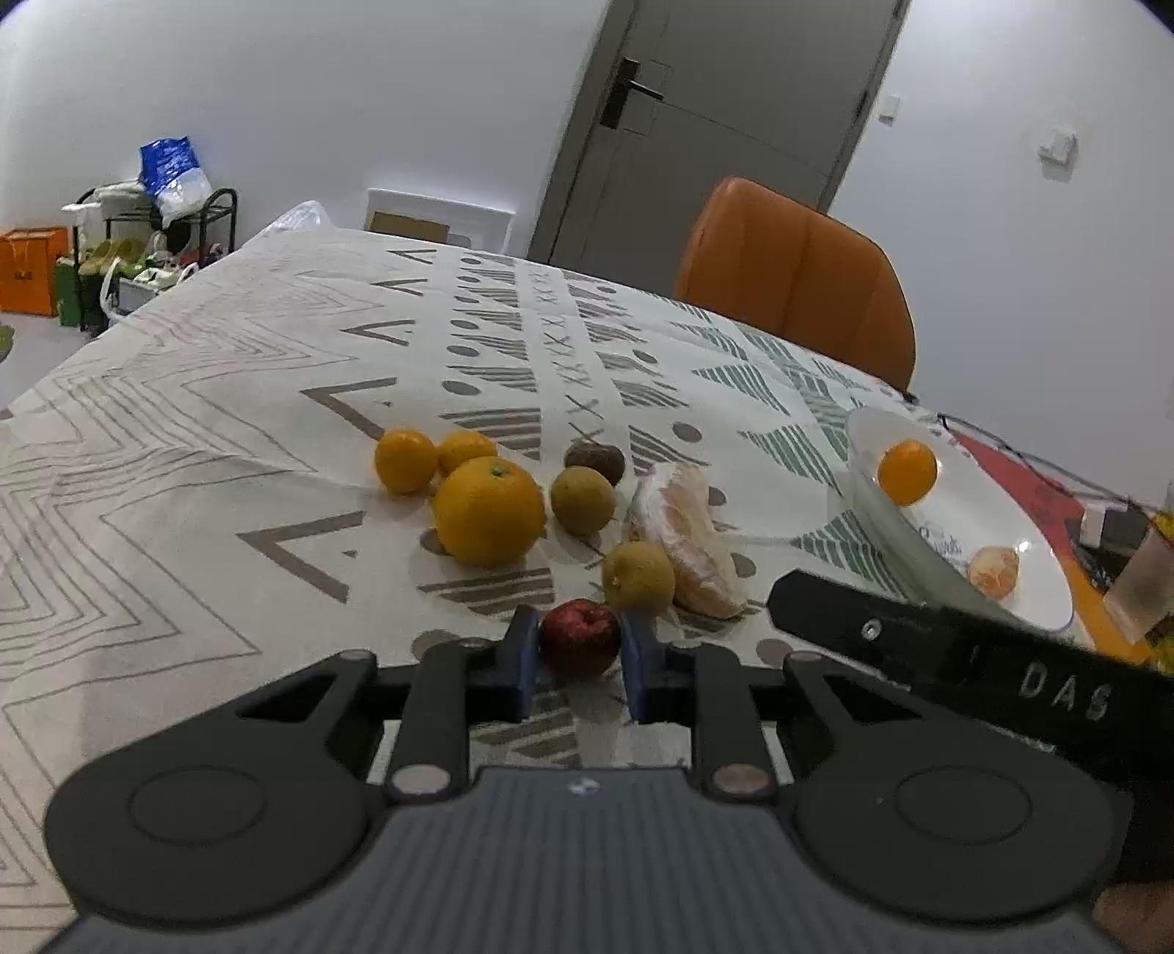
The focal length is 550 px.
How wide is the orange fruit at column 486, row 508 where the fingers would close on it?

1.5 inches.

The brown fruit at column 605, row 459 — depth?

9.1 inches.

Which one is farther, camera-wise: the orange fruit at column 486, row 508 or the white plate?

The white plate.

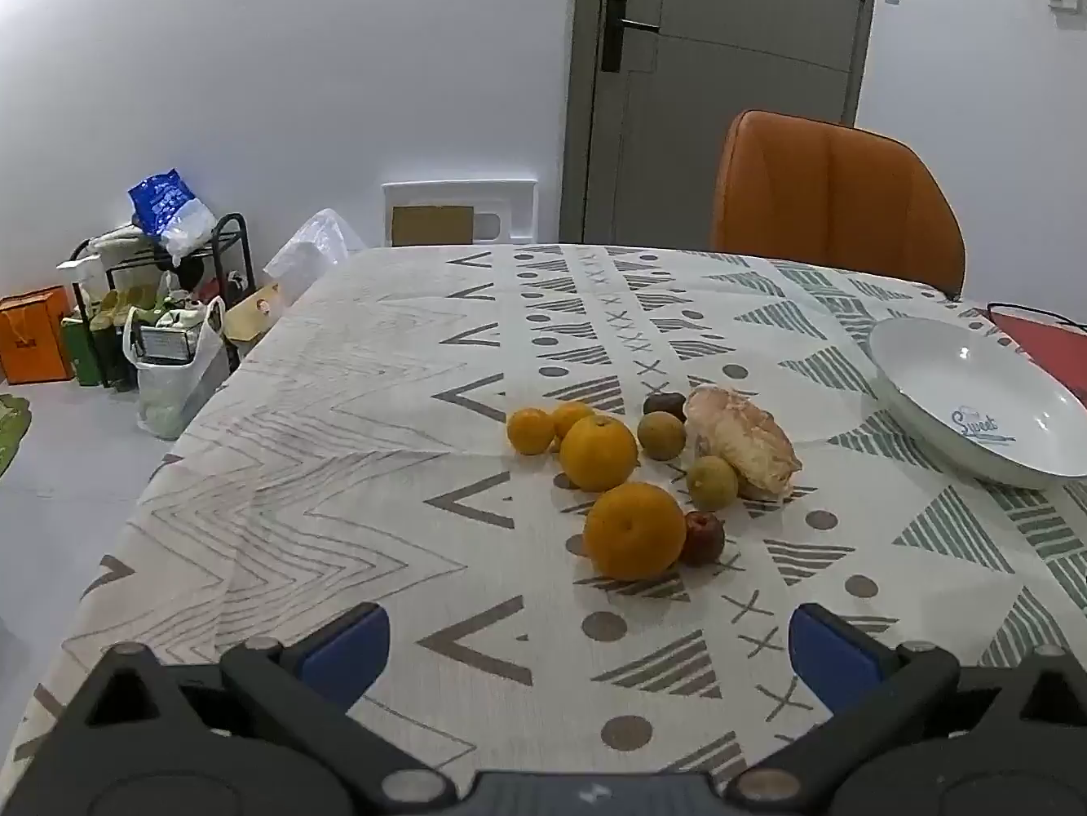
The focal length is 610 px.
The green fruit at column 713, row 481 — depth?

11.5 inches.

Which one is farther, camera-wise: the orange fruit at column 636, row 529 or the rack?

The rack.

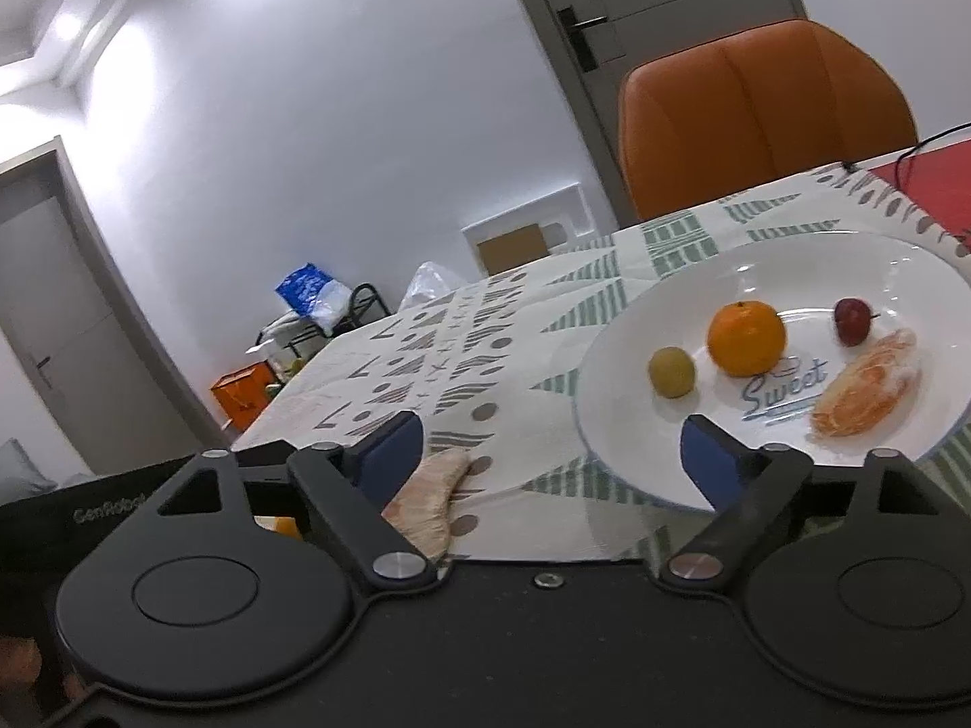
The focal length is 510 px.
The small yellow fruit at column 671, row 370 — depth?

10.1 inches.

